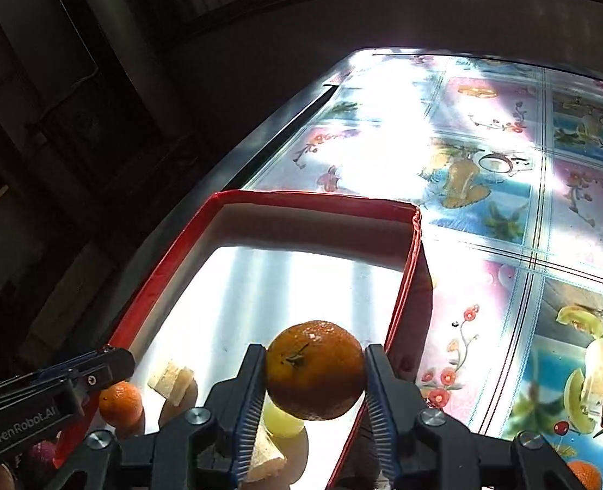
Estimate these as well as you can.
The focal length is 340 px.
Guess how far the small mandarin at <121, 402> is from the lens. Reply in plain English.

That's 19.3cm.

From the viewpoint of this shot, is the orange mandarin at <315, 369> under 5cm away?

no

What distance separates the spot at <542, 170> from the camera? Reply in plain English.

About 24.4cm.

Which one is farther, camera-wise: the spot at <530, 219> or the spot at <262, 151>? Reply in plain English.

I think the spot at <262, 151>.

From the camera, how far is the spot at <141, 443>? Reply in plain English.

About 6.8cm from the camera.

